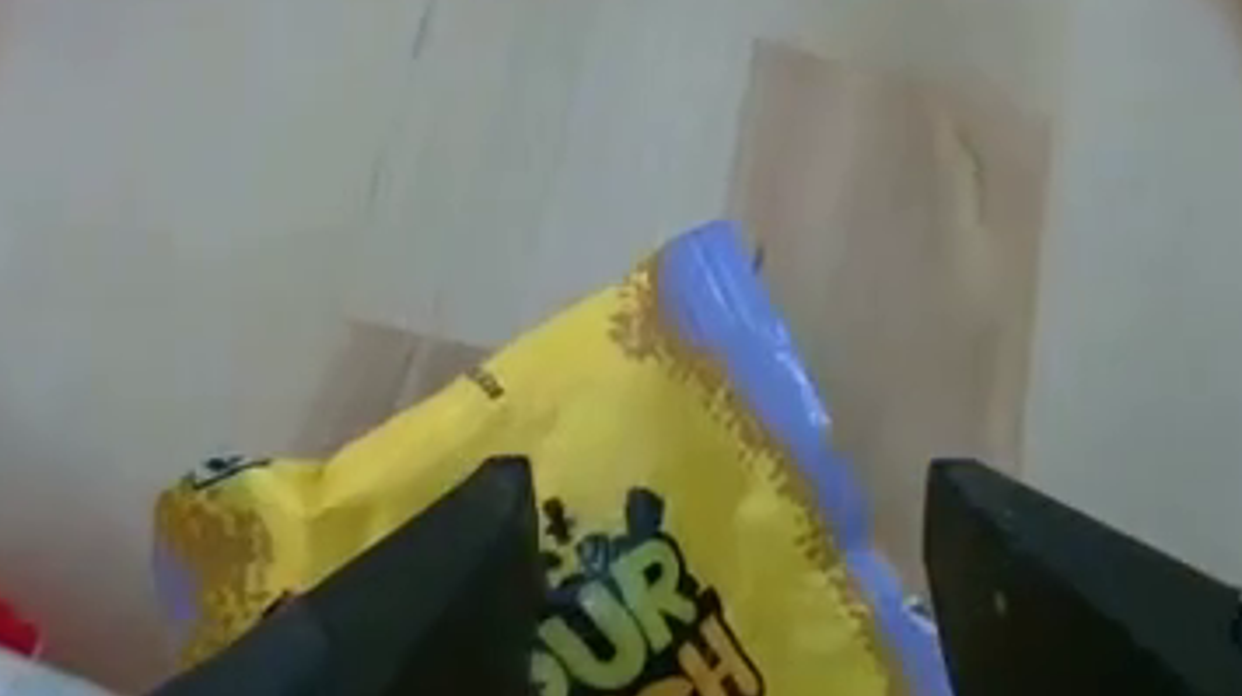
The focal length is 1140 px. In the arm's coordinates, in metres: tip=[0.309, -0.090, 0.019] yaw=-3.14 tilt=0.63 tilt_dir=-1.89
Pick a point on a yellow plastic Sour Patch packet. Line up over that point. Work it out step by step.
Yellow plastic Sour Patch packet: at (659, 631)
Where the gripper would land: (707, 513)
Error right in the image ≈ -0.005 m
Error up in the image ≈ -0.012 m
Image right, in the arm's axes = (cos(yaw), sin(yaw)) = (cos(-3.14), sin(-3.14)) = (-1.000, -0.002)
Image up, in the arm's axes = (-sin(yaw), cos(yaw)) = (0.002, -1.000)
Move = error right × image right + error up × image up = -0.005 × (-1.000, -0.002) + (-0.012) × (0.002, -1.000) = (0.005, 0.012) m
Target = tip + move = (0.309, -0.090) + (0.005, 0.012) = (0.314, -0.078) m
Distance to move = √(0.005² + 0.012²) = 0.013 m
Lined up before the move (within 0.02 m)? 0.013 < 0.02, so yes
